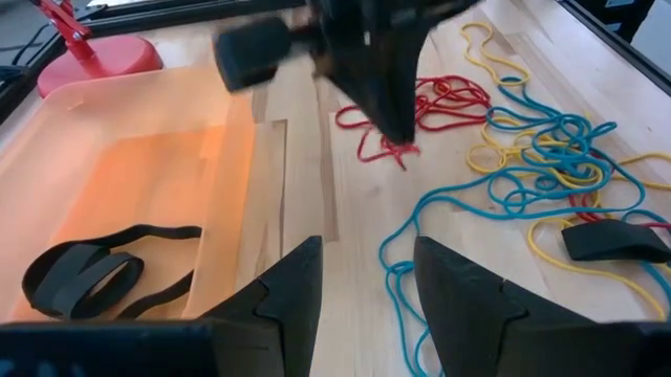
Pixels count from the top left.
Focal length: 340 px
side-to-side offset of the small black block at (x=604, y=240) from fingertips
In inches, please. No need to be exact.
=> 6 in to the right, roughly.
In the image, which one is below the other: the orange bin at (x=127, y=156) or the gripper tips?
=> In the image, the gripper tips are below the orange bin at (x=127, y=156).
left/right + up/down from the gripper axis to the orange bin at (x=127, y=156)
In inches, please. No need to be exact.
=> It's 9 in to the left and 1 in down.
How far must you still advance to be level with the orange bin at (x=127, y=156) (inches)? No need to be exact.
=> It's 9 in.
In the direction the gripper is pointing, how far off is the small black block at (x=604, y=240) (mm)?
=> Estimated 90 mm.
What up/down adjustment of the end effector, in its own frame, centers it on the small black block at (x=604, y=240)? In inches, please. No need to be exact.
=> You'd move 2 in down.
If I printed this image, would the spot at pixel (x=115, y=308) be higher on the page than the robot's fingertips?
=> No.
